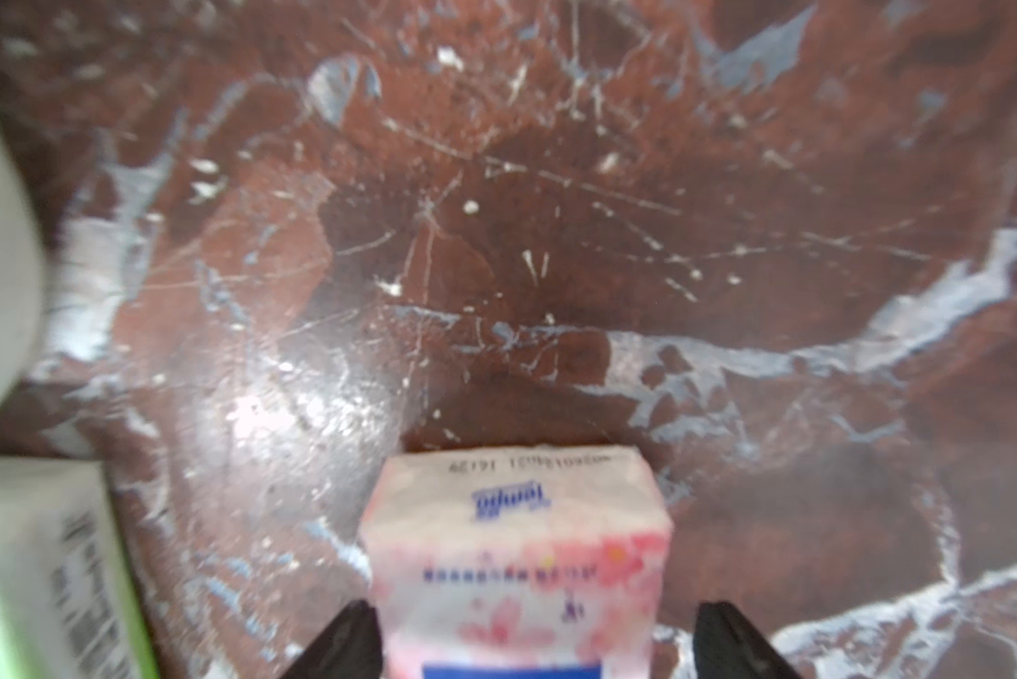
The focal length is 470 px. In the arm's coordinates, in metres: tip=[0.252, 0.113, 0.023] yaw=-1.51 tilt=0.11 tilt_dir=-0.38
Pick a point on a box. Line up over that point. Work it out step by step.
Box: pixel (19, 669)
Where the gripper would land: (539, 618)
Gap right in the image ≈ -0.092 m
Gap up in the image ≈ 0.003 m
Image right, in the arm's axes = (cos(yaw), sin(yaw)) = (cos(-1.51), sin(-1.51)) = (0.061, -0.998)
Image up, in the arm's axes = (-sin(yaw), cos(yaw)) = (0.998, 0.061)
Move = gap right × image right + gap up × image up = -0.092 × (0.061, -0.998) + 0.003 × (0.998, 0.061) = (-0.003, 0.092) m
New position = tip + move = (0.252, 0.113) + (-0.003, 0.092) = (0.249, 0.205) m
Distance to move = √((-0.003)² + 0.092²) = 0.092 m
Lined up to begin with (within 0.02 m)? 0.092 ≥ 0.02, so no
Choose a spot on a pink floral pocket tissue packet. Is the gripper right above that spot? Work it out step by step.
Pink floral pocket tissue packet: pixel (517, 541)
Where the gripper would land: (539, 618)
Gap right in the image ≈ -0.004 m
Gap up in the image ≈ 0.026 m
Image right, in the arm's axes = (cos(yaw), sin(yaw)) = (cos(-1.51), sin(-1.51)) = (0.061, -0.998)
Image up, in the arm's axes = (-sin(yaw), cos(yaw)) = (0.998, 0.061)
Move = gap right × image right + gap up × image up = -0.004 × (0.061, -0.998) + 0.026 × (0.998, 0.061) = (0.026, 0.006) m
New position = tip + move = (0.252, 0.113) + (0.026, 0.006) = (0.278, 0.119) m
Distance to move = √(0.026² + 0.006²) = 0.027 m
Lined up (within 0.02 m)? 0.027 ≥ 0.02, so no
